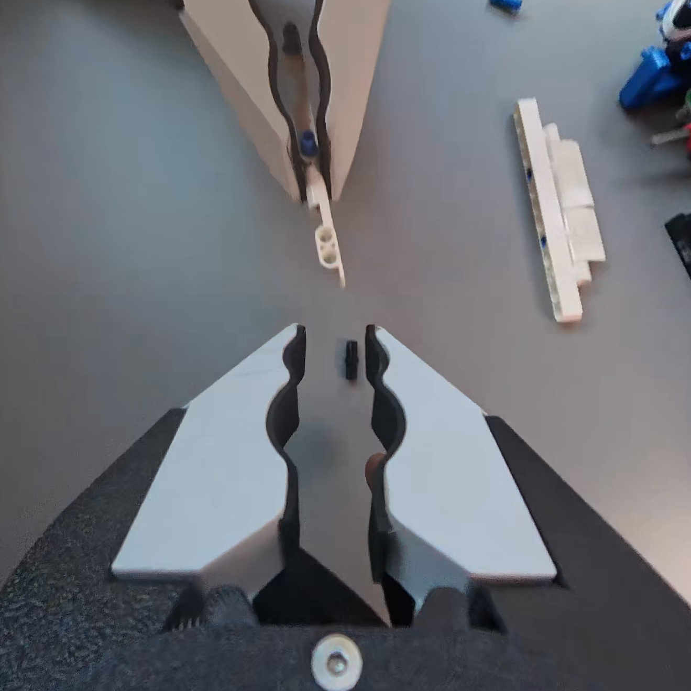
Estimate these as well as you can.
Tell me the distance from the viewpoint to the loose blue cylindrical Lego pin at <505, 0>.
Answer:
21.0cm.
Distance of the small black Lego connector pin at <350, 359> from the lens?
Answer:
17.3cm.
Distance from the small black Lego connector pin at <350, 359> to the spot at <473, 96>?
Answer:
13.8cm.
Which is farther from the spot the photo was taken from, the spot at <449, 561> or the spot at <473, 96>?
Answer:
The spot at <473, 96>.
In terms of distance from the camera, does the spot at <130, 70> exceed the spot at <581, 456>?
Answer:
Yes.
